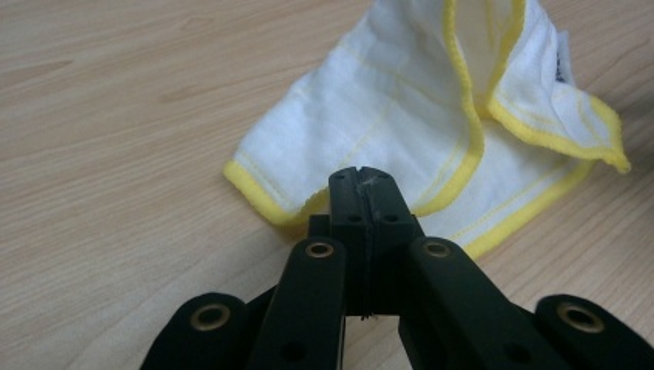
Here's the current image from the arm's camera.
Question: camera to the spot at (637, 184) distance pls
Answer: Around 0.160m.

Question: Who is nearer to the camera, the spot at (246, 57) or the spot at (17, 258)?
Answer: The spot at (17, 258).

Question: Say how far the spot at (428, 264) is from the spot at (246, 57).
Answer: Around 0.169m.

Question: From the camera, how far is the spot at (330, 62)?
Answer: Around 0.177m.

Question: camera to the spot at (577, 173) distance pls
Answer: Around 0.158m.

